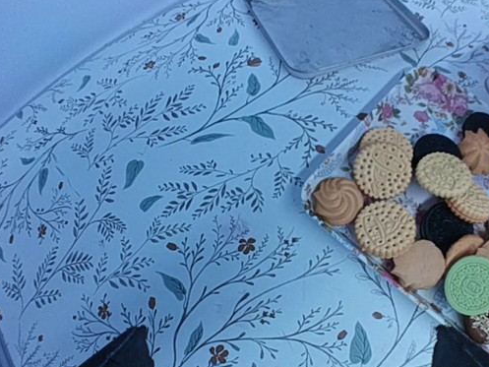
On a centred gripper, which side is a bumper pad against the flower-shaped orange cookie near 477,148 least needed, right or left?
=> Left.
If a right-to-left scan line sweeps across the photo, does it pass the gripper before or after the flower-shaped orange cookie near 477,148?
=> After.
